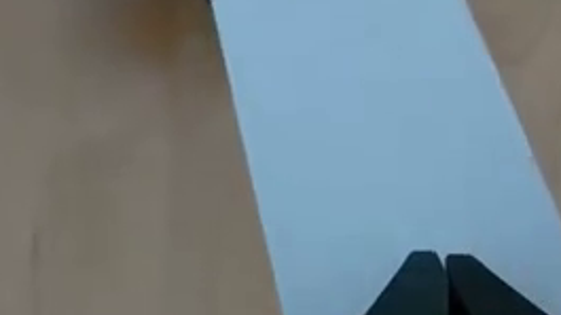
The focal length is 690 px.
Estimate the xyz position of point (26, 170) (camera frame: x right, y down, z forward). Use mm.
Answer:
(-79, 4, 228)

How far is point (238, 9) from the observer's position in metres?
0.153

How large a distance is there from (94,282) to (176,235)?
0.027 meters

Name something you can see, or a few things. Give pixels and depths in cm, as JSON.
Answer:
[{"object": "flat white cover", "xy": [365, 81], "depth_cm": 13.7}]

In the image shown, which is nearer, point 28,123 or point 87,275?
point 87,275

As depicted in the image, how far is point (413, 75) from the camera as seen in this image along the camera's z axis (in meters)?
0.135

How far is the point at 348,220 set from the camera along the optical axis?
12.4 centimetres

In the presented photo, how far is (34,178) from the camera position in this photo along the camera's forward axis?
0.739 ft

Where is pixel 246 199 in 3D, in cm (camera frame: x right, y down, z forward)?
(-0.9, 1.2, 19.5)

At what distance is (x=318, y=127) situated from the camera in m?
0.135

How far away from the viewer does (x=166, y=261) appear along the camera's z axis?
19.7 centimetres

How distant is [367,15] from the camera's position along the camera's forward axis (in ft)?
0.473

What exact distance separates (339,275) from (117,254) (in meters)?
0.100

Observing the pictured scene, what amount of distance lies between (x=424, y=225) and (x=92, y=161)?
0.131m

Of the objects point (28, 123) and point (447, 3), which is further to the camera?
point (28, 123)

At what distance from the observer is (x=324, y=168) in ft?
0.427

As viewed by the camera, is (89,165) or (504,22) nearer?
(504,22)

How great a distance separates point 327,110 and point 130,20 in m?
0.122
